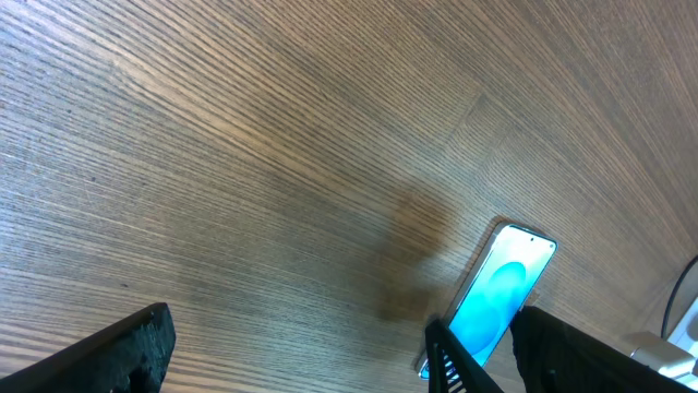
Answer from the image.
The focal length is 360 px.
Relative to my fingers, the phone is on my right.
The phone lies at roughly 27.7 centimetres from the camera.
